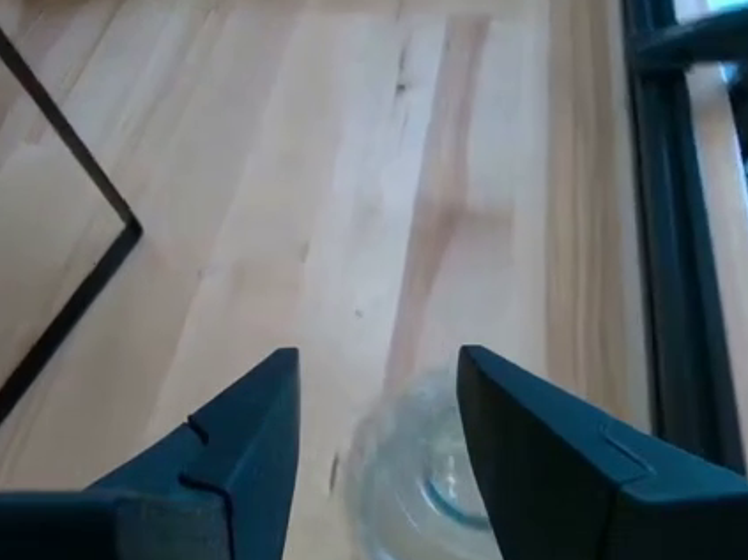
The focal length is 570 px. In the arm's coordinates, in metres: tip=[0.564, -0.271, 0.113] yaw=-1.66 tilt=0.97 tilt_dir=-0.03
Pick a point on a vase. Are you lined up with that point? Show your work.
Vase: pixel (419, 474)
Going straight down, the gripper lands at: (392, 500)
Error right in the image ≈ 0.010 m
Error up in the image ≈ 0.008 m
Image right, in the arm's axes = (cos(yaw), sin(yaw)) = (cos(-1.66), sin(-1.66)) = (-0.089, -0.996)
Image up, in the arm's axes = (-sin(yaw), cos(yaw)) = (0.996, -0.089)
Move = error right × image right + error up × image up = 0.010 × (-0.089, -0.996) + 0.008 × (0.996, -0.089) = (0.007, -0.011) m
Goal = tip + move = (0.564, -0.271) + (0.007, -0.011) = (0.571, -0.282) m
Distance to move = √(0.007² + (-0.011)²) = 0.013 m
Lined up (within 0.02 m)? 0.013 < 0.02, so yes
